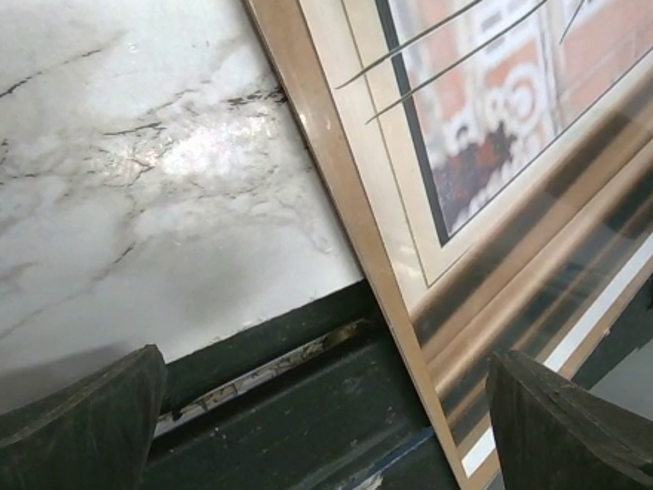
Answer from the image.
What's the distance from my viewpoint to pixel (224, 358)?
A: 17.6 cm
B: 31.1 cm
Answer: A
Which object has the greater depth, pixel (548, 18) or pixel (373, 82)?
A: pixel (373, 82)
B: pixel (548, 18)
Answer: B
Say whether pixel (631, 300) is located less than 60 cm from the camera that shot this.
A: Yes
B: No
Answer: A
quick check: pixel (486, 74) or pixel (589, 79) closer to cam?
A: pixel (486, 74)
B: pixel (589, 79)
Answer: A
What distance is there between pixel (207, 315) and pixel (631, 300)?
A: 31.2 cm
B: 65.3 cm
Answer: A
